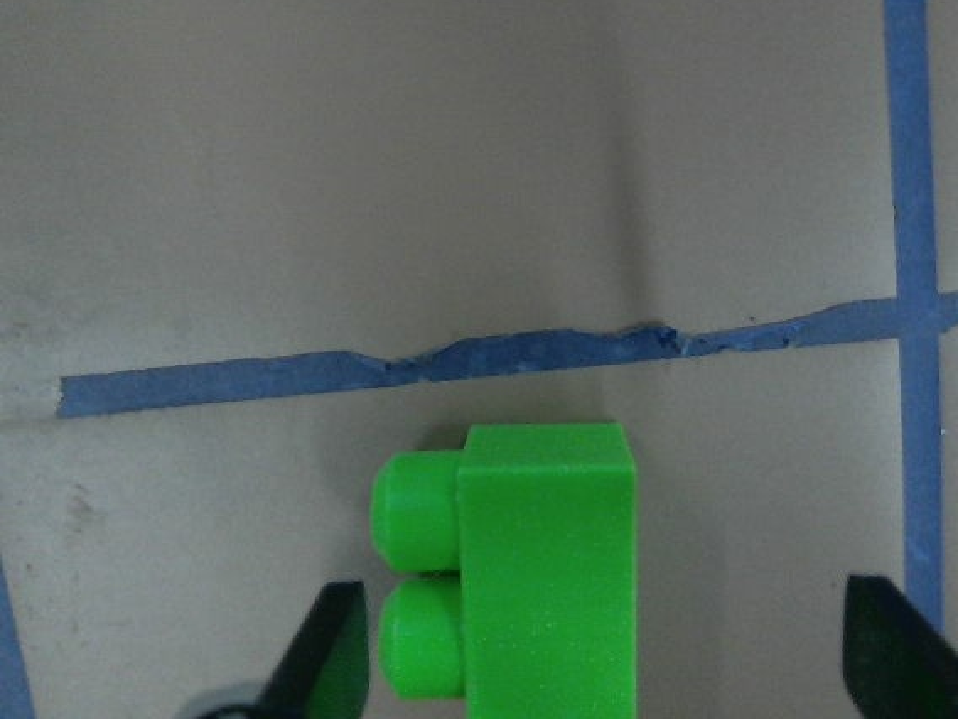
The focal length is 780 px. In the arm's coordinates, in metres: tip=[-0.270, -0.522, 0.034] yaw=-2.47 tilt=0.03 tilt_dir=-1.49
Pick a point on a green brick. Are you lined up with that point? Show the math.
Green brick: pixel (535, 567)
Where the gripper would land: (598, 581)
Offset right in the picture ≈ -0.014 m
Offset up in the picture ≈ 0.003 m
Picture right, in the arm's axes = (cos(yaw), sin(yaw)) = (cos(-2.47), sin(-2.47)) = (-0.783, -0.622)
Picture up, in the arm's axes = (-sin(yaw), cos(yaw)) = (0.622, -0.783)
Move = offset right · picture right + offset up · picture up = -0.014 · (-0.783, -0.622) + 0.003 · (0.622, -0.783) = (0.013, 0.006) m
New position = tip + move = (-0.270, -0.522) + (0.013, 0.006) = (-0.257, -0.516) m
Length of the move = √(0.013² + 0.006²) = 0.014 m
Lined up (within 0.02 m)? 0.014 < 0.02, so yes
